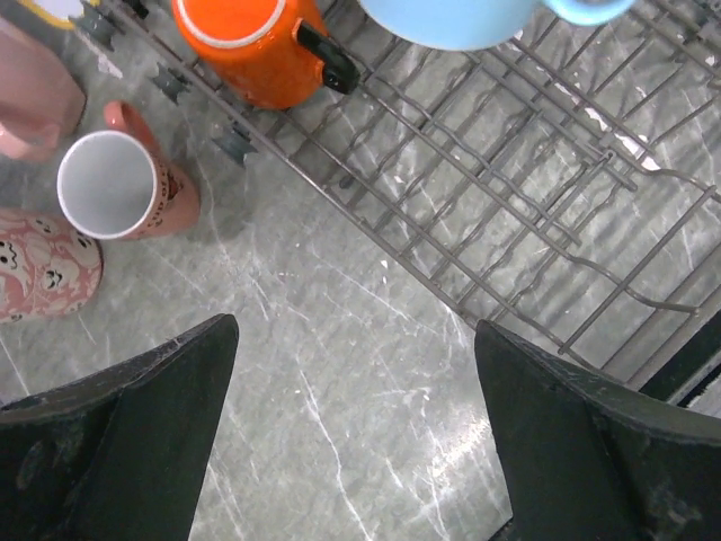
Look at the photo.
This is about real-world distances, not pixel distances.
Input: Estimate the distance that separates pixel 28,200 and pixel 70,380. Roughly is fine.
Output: 16 centimeters
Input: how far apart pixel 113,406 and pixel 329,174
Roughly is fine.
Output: 29 centimeters
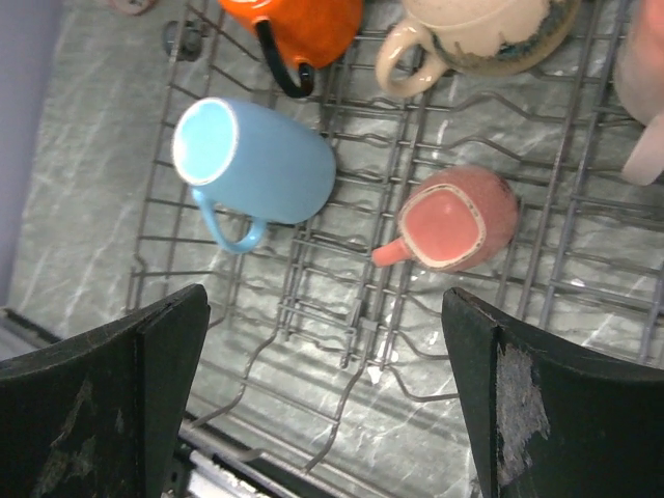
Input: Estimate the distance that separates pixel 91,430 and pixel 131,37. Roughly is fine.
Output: 50 centimeters
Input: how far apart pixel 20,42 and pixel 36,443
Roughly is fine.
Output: 63 centimeters
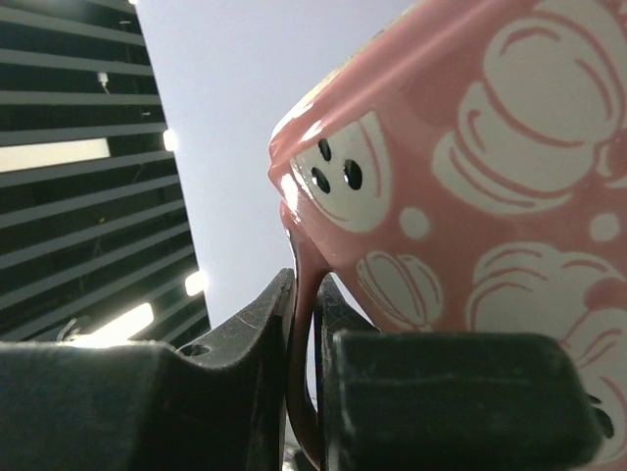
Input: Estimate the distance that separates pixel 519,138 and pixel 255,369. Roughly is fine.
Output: 6 centimeters
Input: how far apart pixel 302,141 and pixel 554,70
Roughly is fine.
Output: 6 centimeters
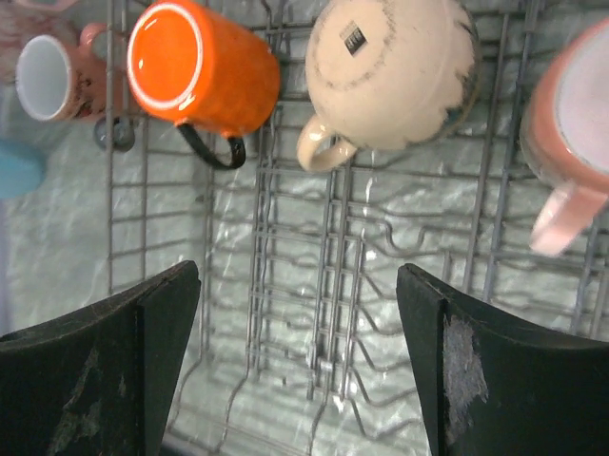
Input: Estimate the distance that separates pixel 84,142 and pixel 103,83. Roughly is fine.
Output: 13 centimeters
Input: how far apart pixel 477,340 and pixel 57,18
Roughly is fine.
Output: 50 centimeters
